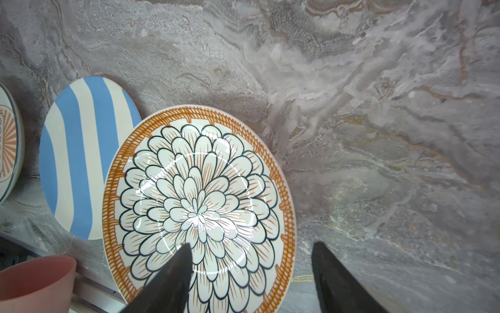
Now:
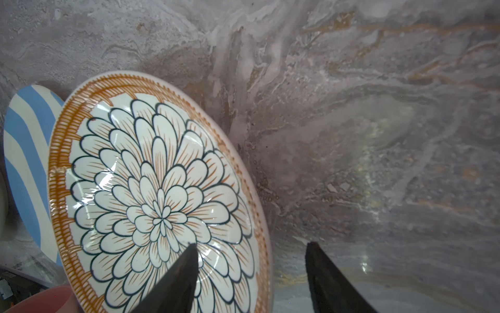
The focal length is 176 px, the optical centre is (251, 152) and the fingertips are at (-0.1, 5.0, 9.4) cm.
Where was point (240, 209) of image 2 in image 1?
[269, 219]
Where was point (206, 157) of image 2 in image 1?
[250, 177]
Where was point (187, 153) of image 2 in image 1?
[234, 170]
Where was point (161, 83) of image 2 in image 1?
[242, 125]
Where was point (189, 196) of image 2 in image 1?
[227, 201]
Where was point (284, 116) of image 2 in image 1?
[310, 164]
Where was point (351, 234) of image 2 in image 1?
[339, 252]
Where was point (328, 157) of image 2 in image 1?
[333, 198]
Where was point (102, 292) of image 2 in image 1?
[129, 264]
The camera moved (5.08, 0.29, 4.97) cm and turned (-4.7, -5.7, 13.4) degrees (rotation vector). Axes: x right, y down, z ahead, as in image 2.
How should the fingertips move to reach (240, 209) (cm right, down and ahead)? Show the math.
In image 1: (269, 219)
Lens distortion: small
With the camera's turn undone = (269, 219) rotated by (4.7, 5.7, -13.4) degrees = (299, 196)
Parallax in x = 299 − 240 = 59 px
Pixels from centre = 299 − 251 = 48 px
Depth = (focal length × move right − pixels from centre × move ahead) ÷ parallax = (176 × 5.08 − 48 × 4.97) ÷ 59 = (894.08 − 238.56) ÷ 59 = 655.52 ÷ 59 = 11.1 cm
Right of the camera ≈ -0.7 cm
Down from the camera ≈ 3.4 cm
Offset = (right, down, depth) − fingertips = (-0.7, 3.4, 11.1) − (-0.1, 5.0, 9.4) = (-0.6, -1.6, 1.7) cm
Between the fingers? no
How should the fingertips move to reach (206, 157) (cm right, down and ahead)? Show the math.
In image 1: (250, 177)
Lens distortion: small
With the camera's turn undone = (250, 177) rotated by (4.7, 5.7, -13.4) degrees = (271, 160)
Parallax in x = 271 − 206 = 65 px
Pixels from centre = 271 − 251 = 20 px
Depth = (focal length × move right − pixels from centre × move ahead) ÷ parallax = (176 × 5.08 − 20 × 4.97) ÷ 65 = (894.08 − 99.4) ÷ 65 = 794.68 ÷ 65 = 12.2 cm
Right of the camera = (x − centre x) × depth ÷ focal length = (206 − 251) × 12.2 ÷ 176 = -3.1 cm
Down from the camera = (y − centre y) × depth ÷ focal length = (157 − 152) × 12.2 ÷ 176 = 0.3 cm
Offset = (right, down, depth) − fingertips = (-3.1, 0.3, 12.2) − (-0.1, 5.0, 9.4) = (-3.0, -4.7, 2.8) cm
Between the fingers? no
